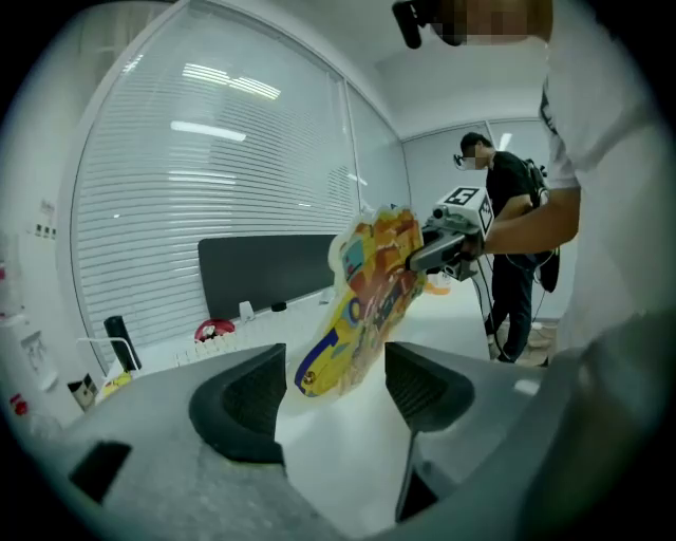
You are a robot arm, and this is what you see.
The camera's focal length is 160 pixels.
- distance the spot at (469, 255) and the spot at (292, 193)
(in inches) Reply in plain English.
- It's about 25.0 inches.
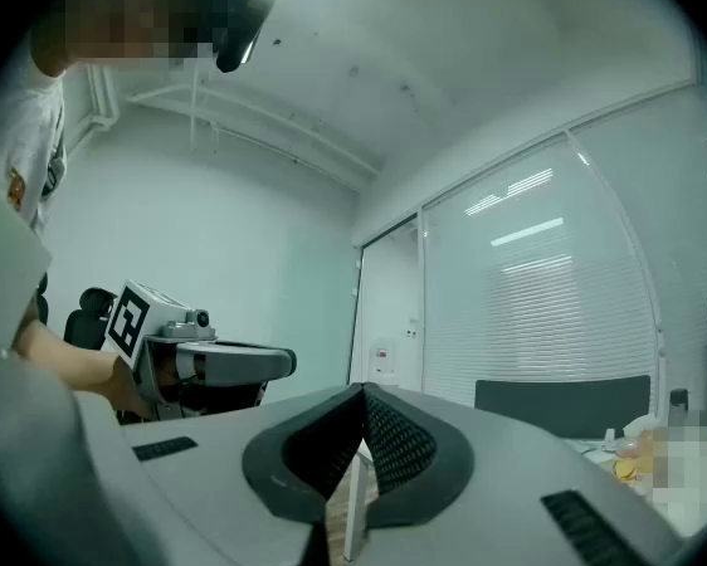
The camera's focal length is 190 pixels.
- distance the spot at (483, 388) and the spot at (505, 396)
(in inches) Reply in plain English.
- It's about 4.6 inches.
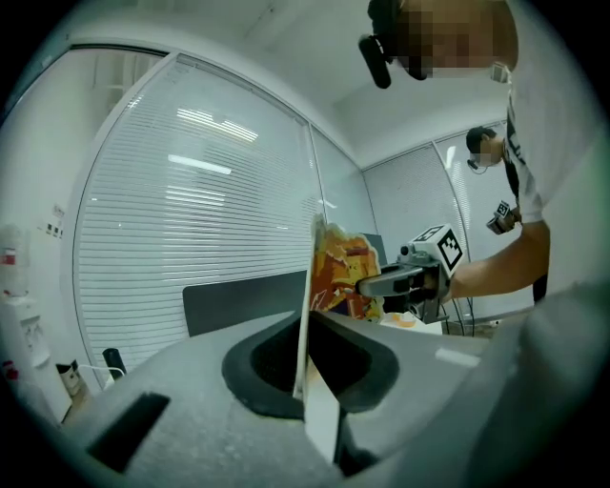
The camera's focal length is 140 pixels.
- distance the spot at (247, 241) and the spot at (355, 231)
(in inches) Reply in plain English.
- It's about 45.8 inches.
